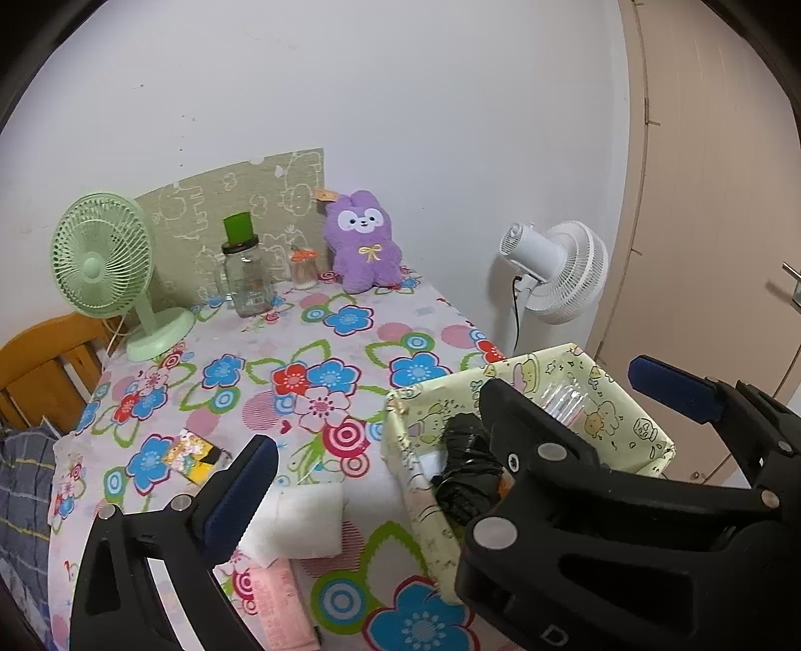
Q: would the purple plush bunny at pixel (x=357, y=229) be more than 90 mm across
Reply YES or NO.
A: YES
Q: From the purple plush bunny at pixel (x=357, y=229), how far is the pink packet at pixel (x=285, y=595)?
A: about 571 mm
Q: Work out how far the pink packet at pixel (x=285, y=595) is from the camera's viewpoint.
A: about 170 mm
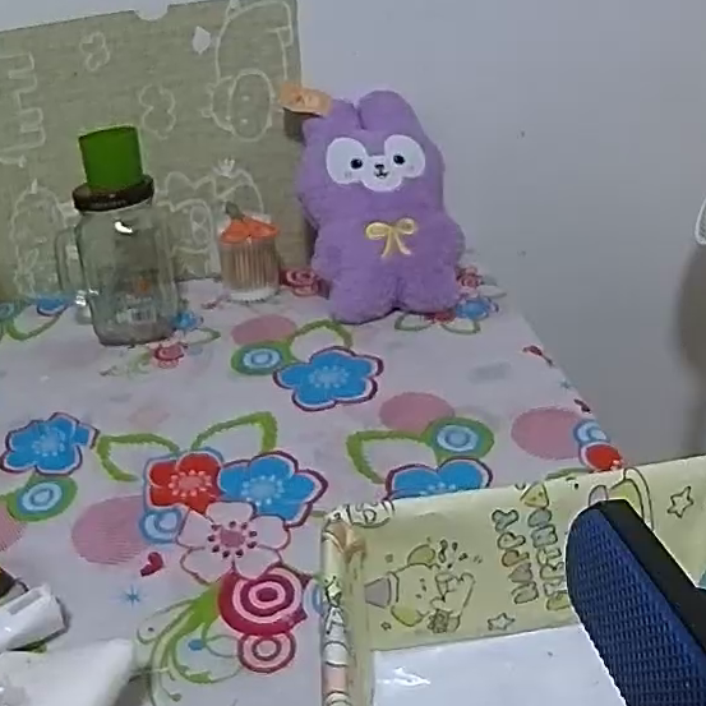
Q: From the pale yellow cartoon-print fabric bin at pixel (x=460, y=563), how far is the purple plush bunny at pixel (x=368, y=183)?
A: about 432 mm
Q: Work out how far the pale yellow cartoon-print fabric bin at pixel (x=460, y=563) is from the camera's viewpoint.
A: about 316 mm
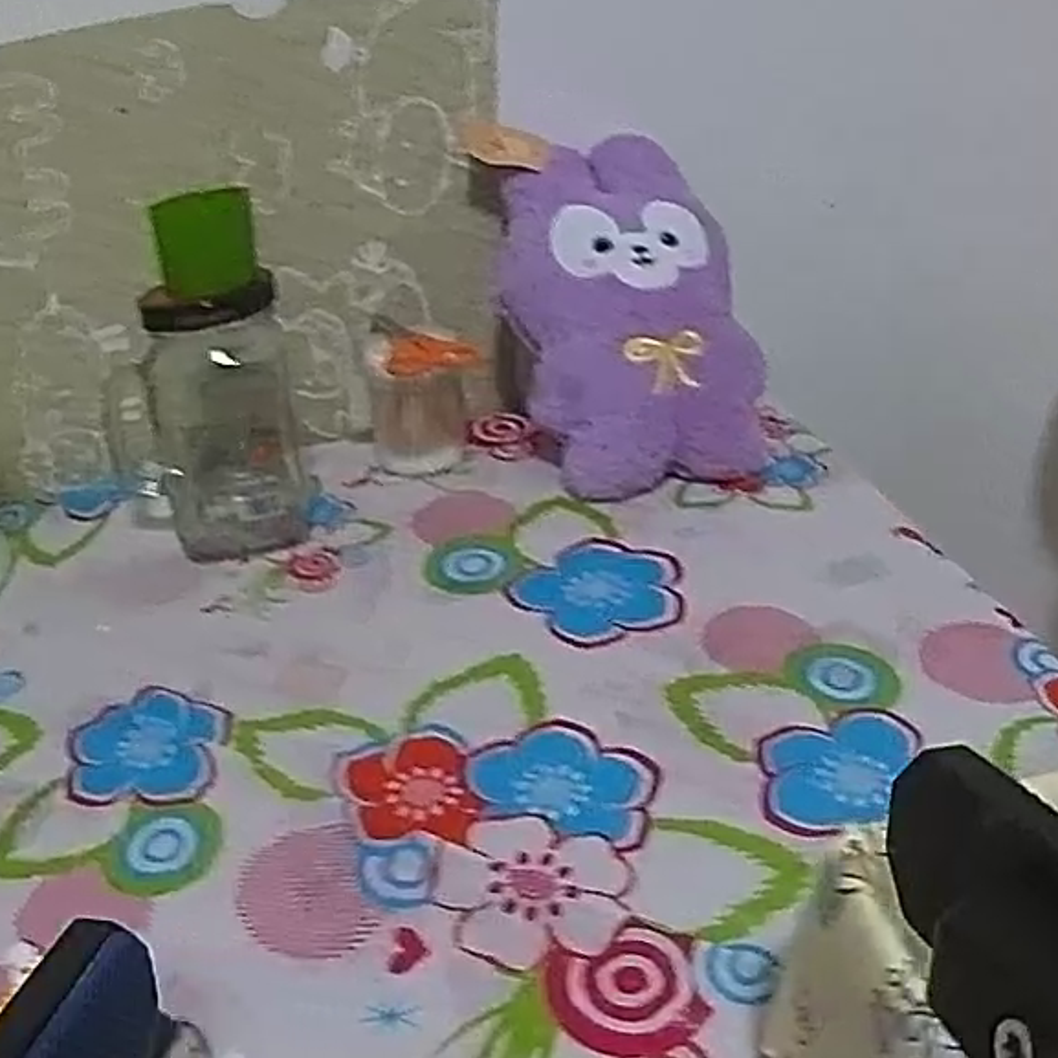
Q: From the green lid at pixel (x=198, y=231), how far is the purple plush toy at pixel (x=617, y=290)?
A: about 227 mm
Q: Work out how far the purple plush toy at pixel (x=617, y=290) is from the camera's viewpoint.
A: about 603 mm
